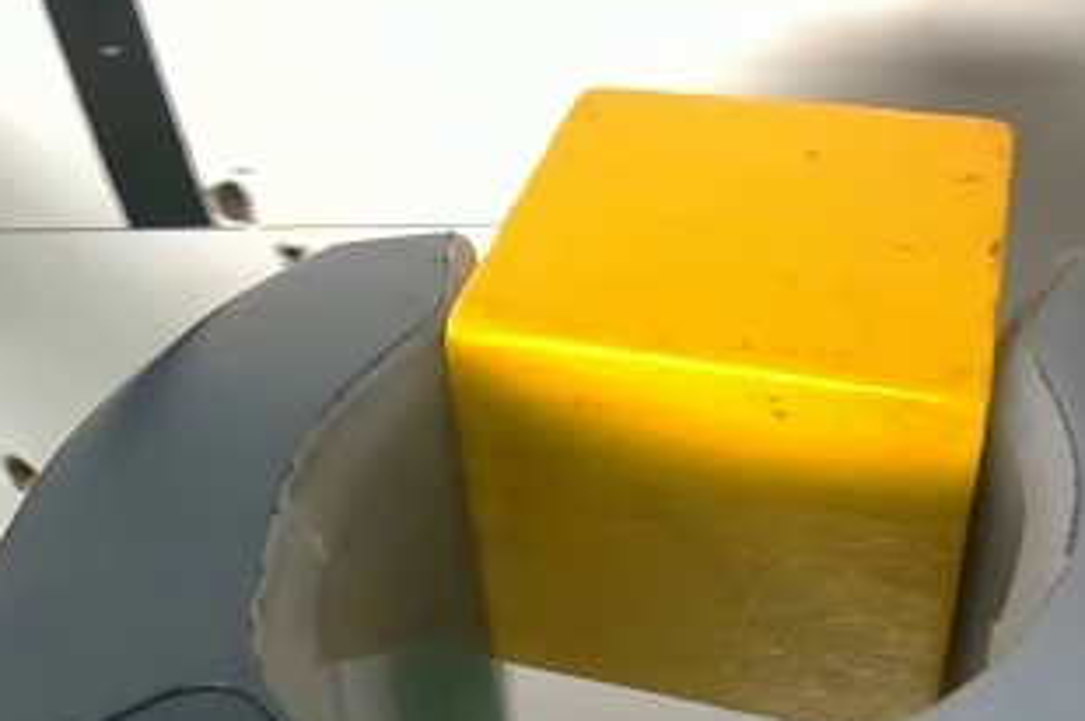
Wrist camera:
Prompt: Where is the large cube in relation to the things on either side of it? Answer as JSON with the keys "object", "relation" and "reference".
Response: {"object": "cube", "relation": "between", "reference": "grey gripper fingers"}

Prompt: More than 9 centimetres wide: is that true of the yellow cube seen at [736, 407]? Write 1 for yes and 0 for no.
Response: 0

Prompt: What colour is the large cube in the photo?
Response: Yellow-orange

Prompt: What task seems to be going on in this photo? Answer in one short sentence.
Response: A gripper is grasping a yellow cube.

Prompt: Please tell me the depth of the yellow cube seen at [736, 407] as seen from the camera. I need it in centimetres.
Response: 9.7 centimetres

